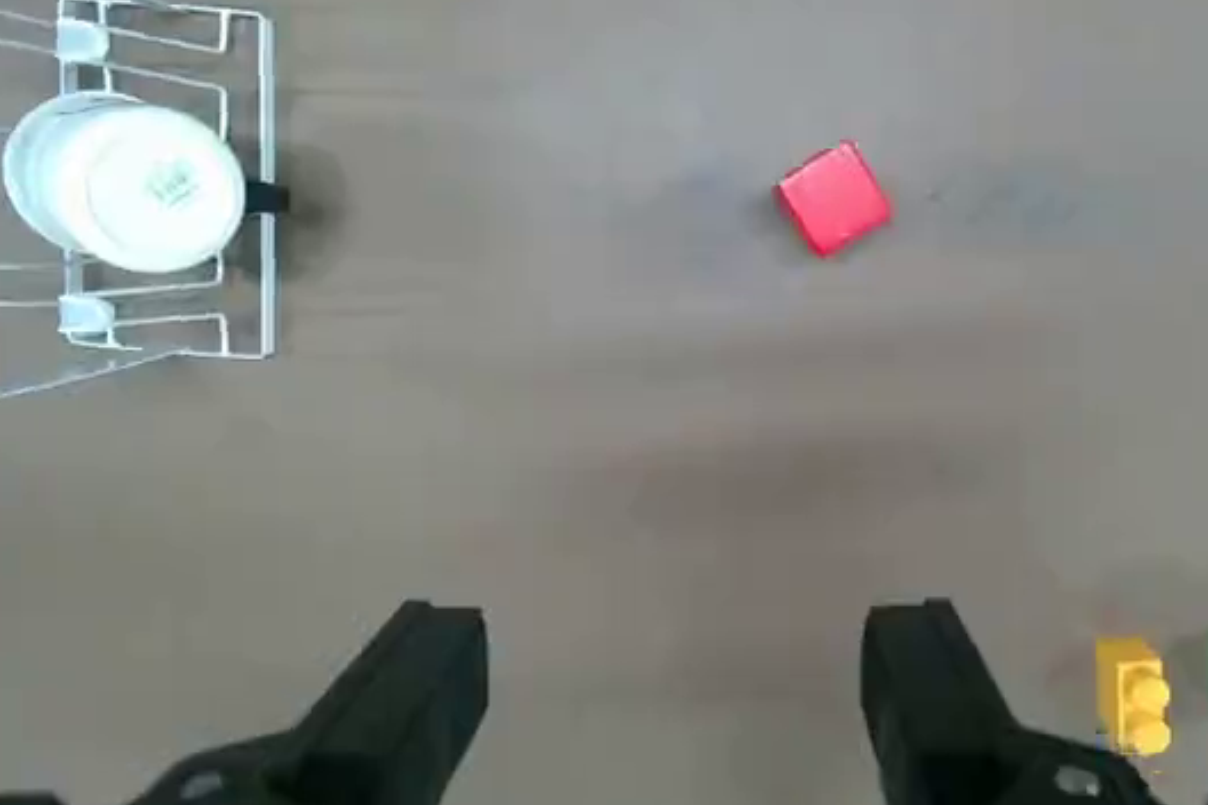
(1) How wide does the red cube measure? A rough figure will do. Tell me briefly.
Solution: I'd estimate 0.05 meters.
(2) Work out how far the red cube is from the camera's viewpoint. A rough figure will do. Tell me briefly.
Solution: Close to 0.49 meters.
